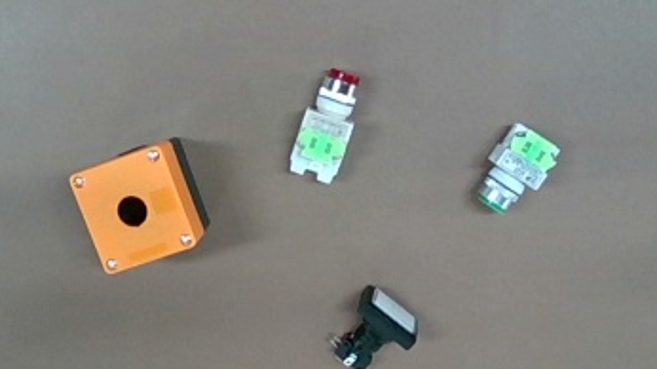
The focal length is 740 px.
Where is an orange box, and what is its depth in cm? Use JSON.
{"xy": [141, 204], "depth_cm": 52.6}
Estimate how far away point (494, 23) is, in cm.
54.6
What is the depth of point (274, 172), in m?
0.574
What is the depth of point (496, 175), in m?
0.541
